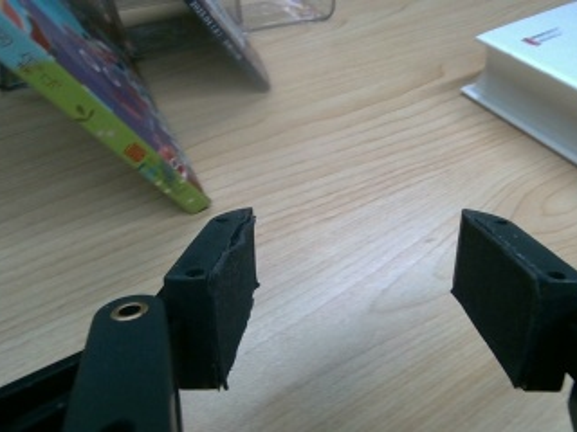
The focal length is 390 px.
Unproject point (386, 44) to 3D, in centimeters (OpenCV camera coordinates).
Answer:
(7.4, -12.9, 28.6)

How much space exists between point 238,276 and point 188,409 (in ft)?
0.207

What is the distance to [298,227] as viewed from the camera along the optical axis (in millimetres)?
170

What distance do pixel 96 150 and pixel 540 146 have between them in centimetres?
23.6

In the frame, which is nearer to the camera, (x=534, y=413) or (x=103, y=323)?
(x=103, y=323)

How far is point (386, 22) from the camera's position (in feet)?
1.020

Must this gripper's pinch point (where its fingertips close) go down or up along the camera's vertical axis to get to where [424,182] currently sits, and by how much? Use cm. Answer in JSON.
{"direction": "up", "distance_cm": 2.3}

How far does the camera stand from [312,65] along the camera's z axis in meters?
0.266

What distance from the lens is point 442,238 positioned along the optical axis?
163 millimetres

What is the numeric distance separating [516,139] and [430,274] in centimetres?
11.1

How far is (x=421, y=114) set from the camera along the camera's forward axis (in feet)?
0.737

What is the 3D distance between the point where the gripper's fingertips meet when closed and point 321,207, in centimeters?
6.7

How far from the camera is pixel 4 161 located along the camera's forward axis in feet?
0.671

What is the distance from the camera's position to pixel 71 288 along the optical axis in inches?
6.04

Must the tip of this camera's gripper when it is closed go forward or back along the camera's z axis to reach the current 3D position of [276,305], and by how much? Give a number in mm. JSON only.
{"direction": "forward", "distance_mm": 34}

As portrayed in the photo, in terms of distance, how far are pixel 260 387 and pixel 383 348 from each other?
1.69 inches

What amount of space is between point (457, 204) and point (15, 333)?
18.2 cm

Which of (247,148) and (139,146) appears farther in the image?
(247,148)

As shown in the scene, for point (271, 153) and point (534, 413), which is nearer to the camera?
point (534, 413)

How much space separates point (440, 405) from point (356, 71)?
21.2cm

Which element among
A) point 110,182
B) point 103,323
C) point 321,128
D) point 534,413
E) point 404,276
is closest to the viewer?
point 103,323

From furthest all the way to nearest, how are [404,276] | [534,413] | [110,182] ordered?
[110,182]
[404,276]
[534,413]

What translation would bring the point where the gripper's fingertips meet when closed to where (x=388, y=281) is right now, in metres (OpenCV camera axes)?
(0.020, 0.019, 0.038)

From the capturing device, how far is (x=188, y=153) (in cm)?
20.5

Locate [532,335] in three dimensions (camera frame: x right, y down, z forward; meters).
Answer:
(0.044, 0.022, 0.067)

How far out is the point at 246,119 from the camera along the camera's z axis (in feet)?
0.735

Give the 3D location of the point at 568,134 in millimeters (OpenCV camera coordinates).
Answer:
(145, -43, 191)
